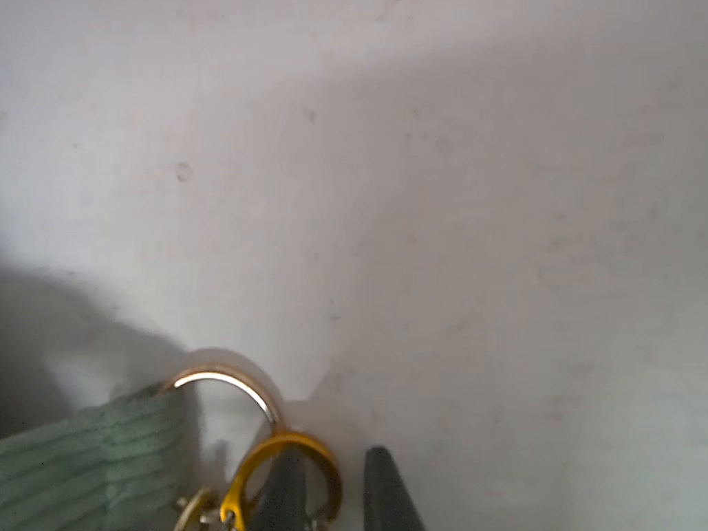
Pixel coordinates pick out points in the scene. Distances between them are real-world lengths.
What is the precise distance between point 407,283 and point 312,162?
0.093ft

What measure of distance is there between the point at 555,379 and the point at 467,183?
0.038 metres

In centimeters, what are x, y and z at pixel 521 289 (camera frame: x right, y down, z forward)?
(3.1, 0.4, 8.9)

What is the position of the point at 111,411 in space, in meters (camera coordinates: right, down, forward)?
(-0.045, 0.025, 0.087)

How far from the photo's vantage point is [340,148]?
0.087m

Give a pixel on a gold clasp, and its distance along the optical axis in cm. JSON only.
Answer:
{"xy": [331, 473], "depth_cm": 9.6}

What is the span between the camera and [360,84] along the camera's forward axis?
8.4cm

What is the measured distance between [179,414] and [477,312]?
62 mm

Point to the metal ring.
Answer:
(234, 379)

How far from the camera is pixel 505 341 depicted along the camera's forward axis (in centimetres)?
9.1

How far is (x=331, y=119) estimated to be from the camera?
0.086m

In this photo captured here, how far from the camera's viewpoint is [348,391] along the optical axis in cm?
9.5

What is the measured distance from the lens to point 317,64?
0.277 feet

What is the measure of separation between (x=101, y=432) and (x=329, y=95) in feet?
0.236

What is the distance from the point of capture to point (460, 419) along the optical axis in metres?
0.094

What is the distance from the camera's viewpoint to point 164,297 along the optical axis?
0.310 feet
